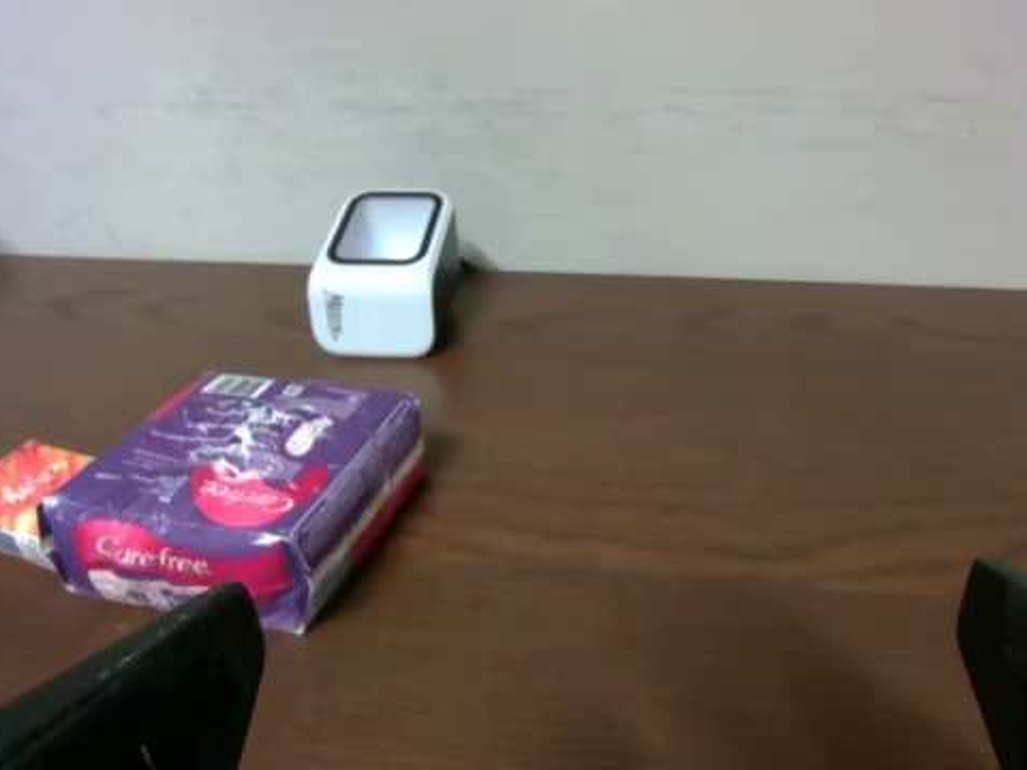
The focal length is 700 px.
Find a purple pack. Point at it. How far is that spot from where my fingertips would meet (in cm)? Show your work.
Where the fingertips would meet: at (593, 637), depth ≈ 9.5 cm
Purple pack: at (251, 488), depth ≈ 28.2 cm
Forward = object depth - fingertip depth = 28.2 - 9.5 = 18.7 cm
Right of the fingertips ≈ -14.0 cm
Down from the fingertips ≈ 0.9 cm
Total distance = sqrt(forward^2 + right^2 + down^2) = sqrt(18.7^2 + (-14.0)^2 + 0.9^2) = 23.4 cm
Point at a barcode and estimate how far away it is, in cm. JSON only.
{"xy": [242, 386], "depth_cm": 34.9}
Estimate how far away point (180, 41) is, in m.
0.55
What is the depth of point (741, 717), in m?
0.26
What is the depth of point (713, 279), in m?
0.60
